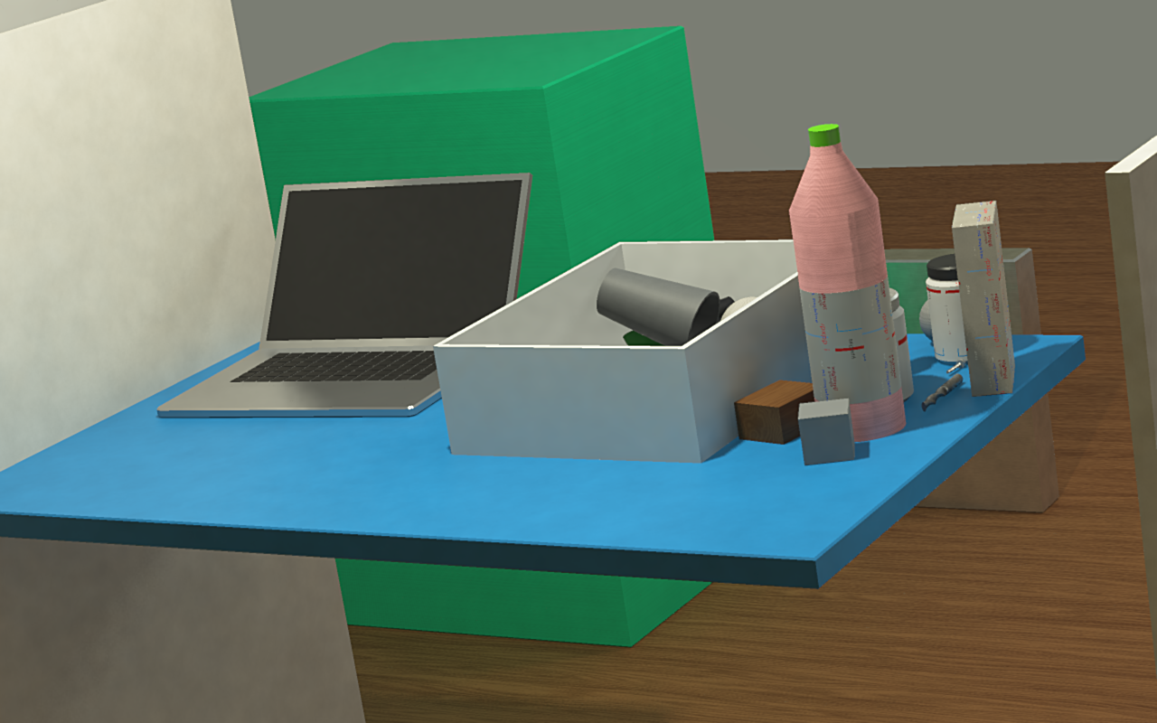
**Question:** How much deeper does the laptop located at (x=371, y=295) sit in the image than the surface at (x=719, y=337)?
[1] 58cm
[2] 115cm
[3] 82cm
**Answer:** 1

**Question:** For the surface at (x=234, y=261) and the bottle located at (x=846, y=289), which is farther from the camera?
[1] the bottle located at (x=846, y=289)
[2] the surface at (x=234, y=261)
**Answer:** 2

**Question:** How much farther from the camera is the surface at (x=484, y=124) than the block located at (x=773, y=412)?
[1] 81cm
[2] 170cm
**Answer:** 2

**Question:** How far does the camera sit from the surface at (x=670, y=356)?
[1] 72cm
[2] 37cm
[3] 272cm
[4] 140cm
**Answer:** 3

